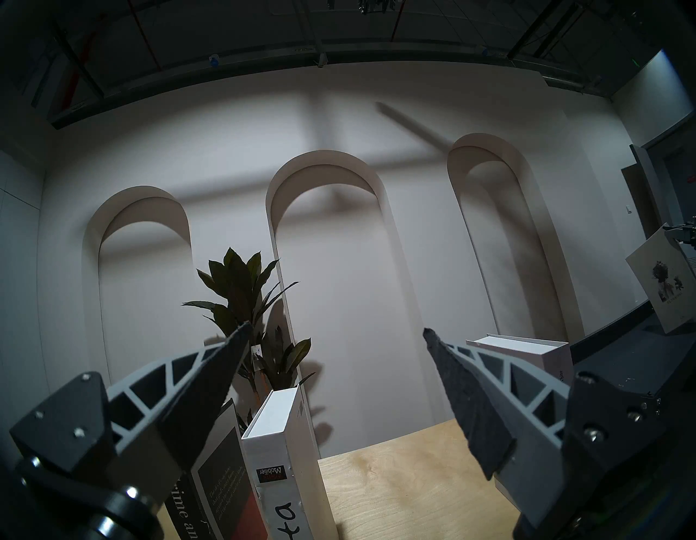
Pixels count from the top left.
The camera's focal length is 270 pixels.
The distance of the surface at (562,351) from the surface at (478,213) is about two hundred three centimetres.
The range from the camera to the surface at (535,116) is two hundred five centimetres.
The image puts the surface at (97,146) at a depth of one hundred sixty-one centimetres.
The surface at (333,271) lies at roughly one hundred eighty-one centimetres from the camera.
The image puts the surface at (308,18) at a depth of two hundred eleven centimetres.
The vector from the surface at (535,116) to the surface at (97,146) has a length of three hundred sixty-four centimetres.
